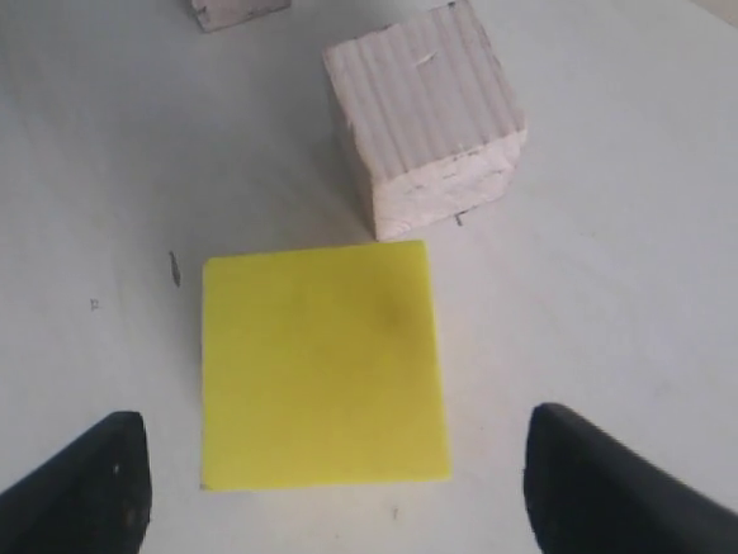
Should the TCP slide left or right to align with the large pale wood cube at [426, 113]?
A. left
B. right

B

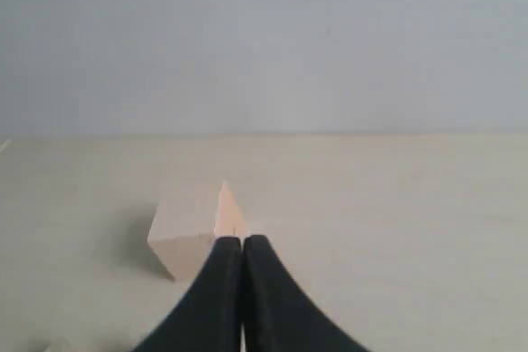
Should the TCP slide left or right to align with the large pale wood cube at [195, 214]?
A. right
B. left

B

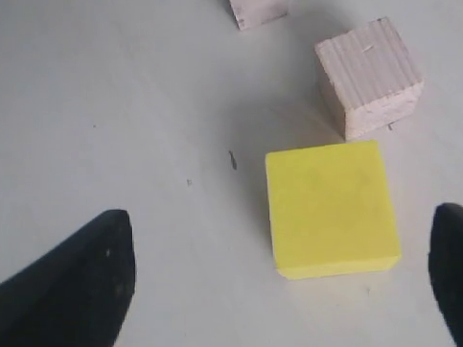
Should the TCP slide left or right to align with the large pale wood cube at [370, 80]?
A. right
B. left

A

